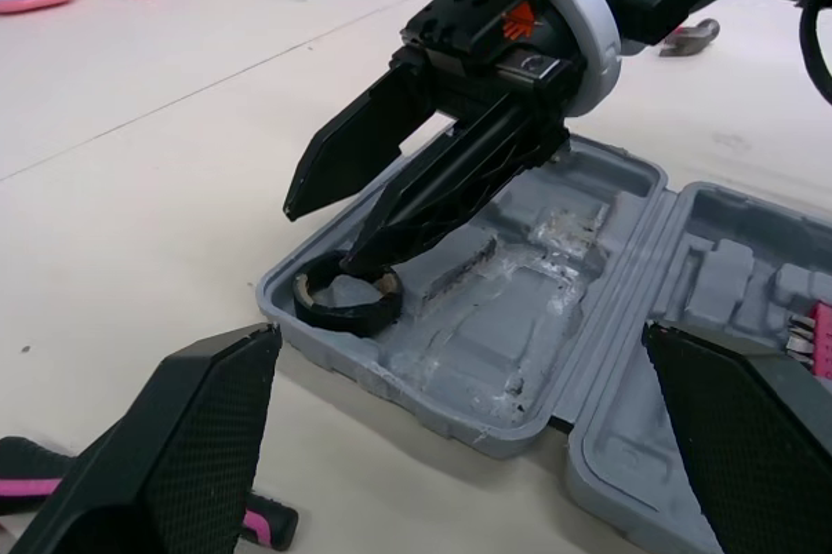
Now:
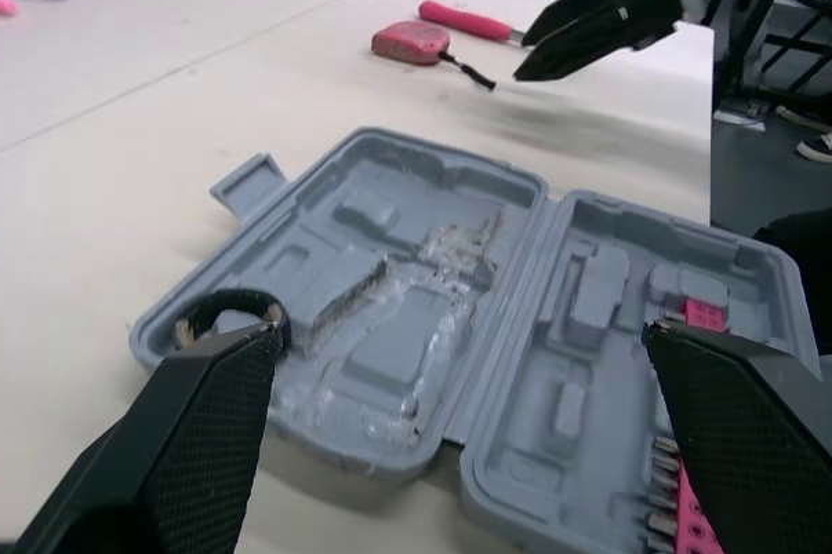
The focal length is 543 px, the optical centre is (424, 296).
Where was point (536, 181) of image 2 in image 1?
[654, 170]
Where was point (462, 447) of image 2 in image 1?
[572, 427]
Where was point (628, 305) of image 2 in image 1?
[750, 304]
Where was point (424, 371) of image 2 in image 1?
[530, 350]
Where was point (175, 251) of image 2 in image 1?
hidden
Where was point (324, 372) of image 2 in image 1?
[432, 342]
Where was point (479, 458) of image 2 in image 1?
[588, 439]
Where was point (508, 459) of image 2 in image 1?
[613, 446]
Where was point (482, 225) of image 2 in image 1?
[594, 211]
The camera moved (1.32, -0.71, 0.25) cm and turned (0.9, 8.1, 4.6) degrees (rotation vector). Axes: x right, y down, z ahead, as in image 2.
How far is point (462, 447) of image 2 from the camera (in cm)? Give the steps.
Same point in image 1: (572, 427)
Lens distortion: small
Corrected for the turn = (572, 427) rotated by (-0.9, -8.1, -4.6) degrees = (503, 423)
Parallax in x = 503 − 462 = 41 px
Pixels from centre = 503 − 424 = 79 px
Depth = (focal length × move right − pixels from centre × move ahead) ÷ parallax = (543 × 1.32 − 79 × 0.25) ÷ 41 = (716.76 − 19.75) ÷ 41 = 697.01 ÷ 41 = 17.0 cm
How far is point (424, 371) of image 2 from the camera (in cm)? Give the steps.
Same point in image 1: (530, 350)
Lens distortion: small
Corrected for the turn = (530, 350) rotated by (-0.9, -8.1, -4.6) degrees = (456, 352)
Parallax in x = 456 − 424 = 32 px
Pixels from centre = 456 − 424 = 32 px
Depth = (focal length × move right − pixels from centre × move ahead) ÷ parallax = (543 × 1.32 − 32 × 0.25) ÷ 32 = (716.76 − 8) ÷ 32 = 708.76 ÷ 32 = 22.1 cm
